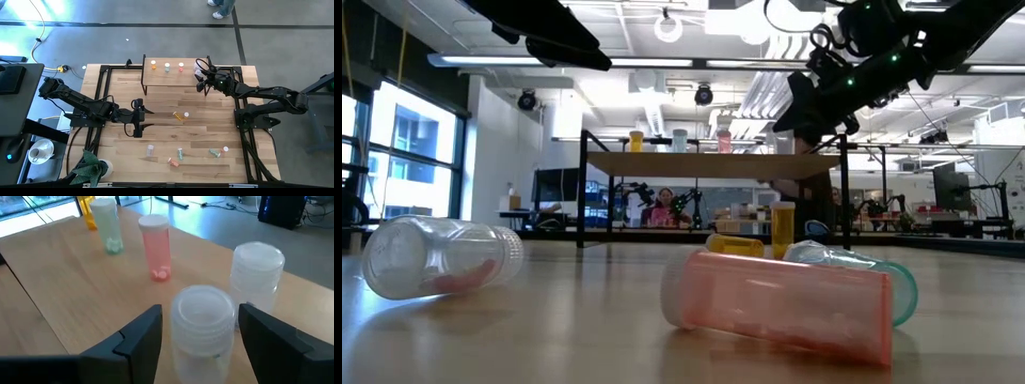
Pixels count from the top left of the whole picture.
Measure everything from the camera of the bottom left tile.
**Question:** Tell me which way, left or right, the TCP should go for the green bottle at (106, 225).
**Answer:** Left.

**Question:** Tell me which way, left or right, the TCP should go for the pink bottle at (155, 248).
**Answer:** Left.

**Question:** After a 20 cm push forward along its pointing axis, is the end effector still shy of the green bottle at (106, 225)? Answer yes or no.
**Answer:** No.

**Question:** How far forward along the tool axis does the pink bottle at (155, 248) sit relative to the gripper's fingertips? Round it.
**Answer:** 3 in.

